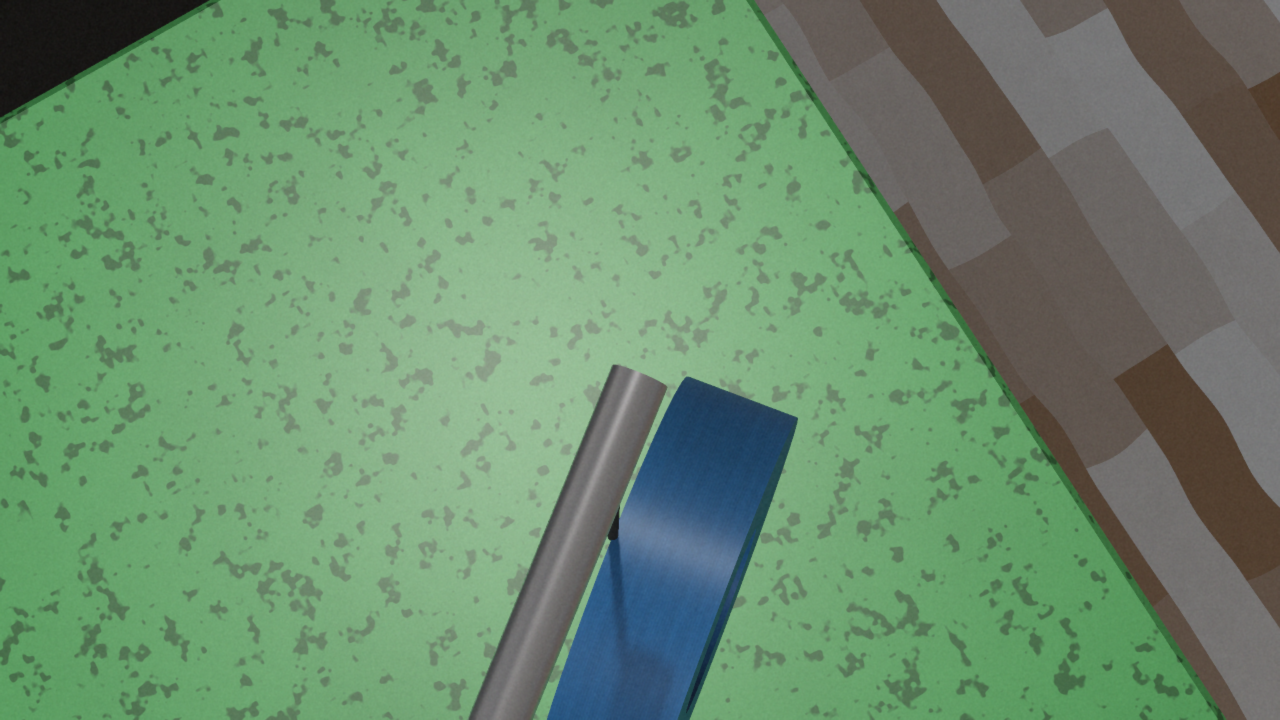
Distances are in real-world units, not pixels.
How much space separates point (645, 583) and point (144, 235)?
0.838ft

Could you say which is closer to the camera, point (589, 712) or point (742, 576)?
point (589, 712)

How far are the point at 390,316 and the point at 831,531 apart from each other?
0.104 meters

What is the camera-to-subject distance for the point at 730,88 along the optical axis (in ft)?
2.567

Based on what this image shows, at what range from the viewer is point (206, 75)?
30.75 inches

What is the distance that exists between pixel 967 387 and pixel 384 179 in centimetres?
13.3

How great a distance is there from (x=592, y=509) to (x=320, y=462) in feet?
0.943

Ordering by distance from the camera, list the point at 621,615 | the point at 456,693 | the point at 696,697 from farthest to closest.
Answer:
1. the point at 456,693
2. the point at 696,697
3. the point at 621,615

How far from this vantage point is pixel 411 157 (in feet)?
2.550

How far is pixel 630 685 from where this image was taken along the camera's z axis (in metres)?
0.550

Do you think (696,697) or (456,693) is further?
(456,693)

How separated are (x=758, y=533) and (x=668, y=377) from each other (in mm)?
164

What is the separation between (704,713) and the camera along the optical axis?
74.8 cm

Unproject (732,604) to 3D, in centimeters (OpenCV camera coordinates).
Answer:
(1.6, 4.1, 60.8)

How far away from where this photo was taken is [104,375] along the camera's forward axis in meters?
0.764

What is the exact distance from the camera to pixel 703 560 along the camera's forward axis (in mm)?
549

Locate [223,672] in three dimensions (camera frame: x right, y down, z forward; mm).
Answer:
(-86, 65, 748)

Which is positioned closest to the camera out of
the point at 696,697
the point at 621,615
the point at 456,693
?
the point at 621,615

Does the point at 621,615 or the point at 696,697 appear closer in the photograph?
the point at 621,615

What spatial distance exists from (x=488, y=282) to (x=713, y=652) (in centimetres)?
18.5

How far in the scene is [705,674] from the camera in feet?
1.984

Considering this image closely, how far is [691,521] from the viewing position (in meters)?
0.551

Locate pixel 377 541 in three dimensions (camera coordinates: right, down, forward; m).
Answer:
(-0.055, 0.038, 0.756)
